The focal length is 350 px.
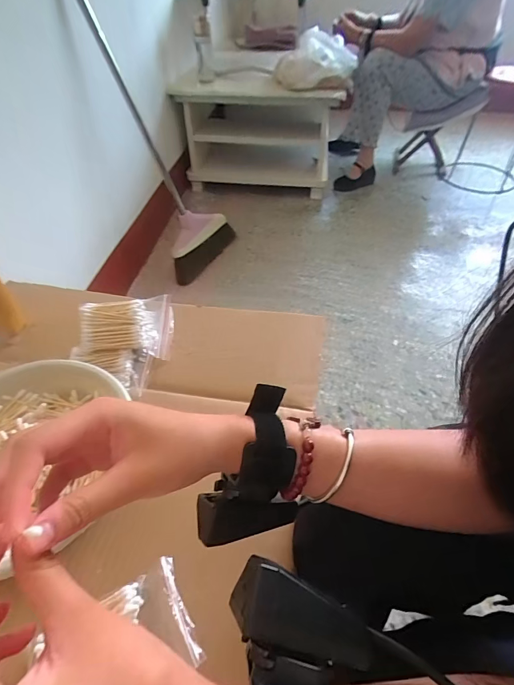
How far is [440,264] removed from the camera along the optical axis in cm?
134.0

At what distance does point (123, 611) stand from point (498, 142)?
2468mm

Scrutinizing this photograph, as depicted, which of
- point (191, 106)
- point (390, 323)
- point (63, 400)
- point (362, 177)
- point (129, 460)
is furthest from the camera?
point (362, 177)

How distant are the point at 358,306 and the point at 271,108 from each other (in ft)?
3.17

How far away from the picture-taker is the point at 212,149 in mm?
1622

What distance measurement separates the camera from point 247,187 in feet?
5.69

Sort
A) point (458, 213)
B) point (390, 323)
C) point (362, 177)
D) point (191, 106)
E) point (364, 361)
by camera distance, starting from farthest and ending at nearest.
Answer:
point (362, 177)
point (458, 213)
point (191, 106)
point (390, 323)
point (364, 361)

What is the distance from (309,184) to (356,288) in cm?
78.4

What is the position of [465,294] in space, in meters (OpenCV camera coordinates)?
(0.714, -0.163, 1.192)

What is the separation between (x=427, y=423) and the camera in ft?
2.89

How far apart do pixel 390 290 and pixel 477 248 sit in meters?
0.51

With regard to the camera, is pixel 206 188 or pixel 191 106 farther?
pixel 206 188

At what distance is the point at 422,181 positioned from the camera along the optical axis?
6.050 ft

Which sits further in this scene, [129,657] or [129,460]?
[129,460]

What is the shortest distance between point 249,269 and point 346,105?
0.98 m

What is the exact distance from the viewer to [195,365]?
1.477 feet

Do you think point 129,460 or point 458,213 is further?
point 458,213

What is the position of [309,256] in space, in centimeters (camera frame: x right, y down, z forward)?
(20.7, -34.1, 138.4)

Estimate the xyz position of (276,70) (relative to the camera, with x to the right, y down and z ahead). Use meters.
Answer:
(0.078, -1.084, 1.389)

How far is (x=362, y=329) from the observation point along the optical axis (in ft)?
3.61

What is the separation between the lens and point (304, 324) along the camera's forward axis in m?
0.48

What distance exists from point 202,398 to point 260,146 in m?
1.55

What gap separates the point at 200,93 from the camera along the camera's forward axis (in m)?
1.40
